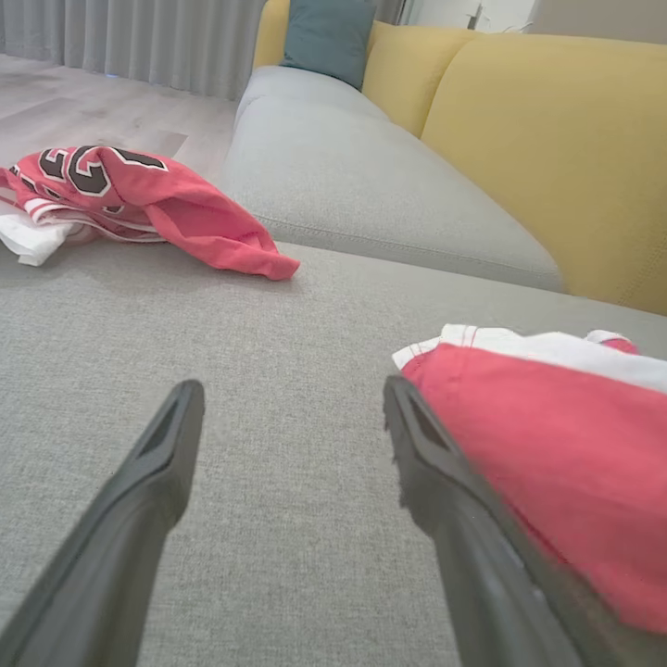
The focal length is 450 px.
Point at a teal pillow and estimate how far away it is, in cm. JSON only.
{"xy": [330, 24], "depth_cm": 235.5}
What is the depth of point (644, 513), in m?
0.170
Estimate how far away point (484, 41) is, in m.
1.269
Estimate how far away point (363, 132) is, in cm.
110.5
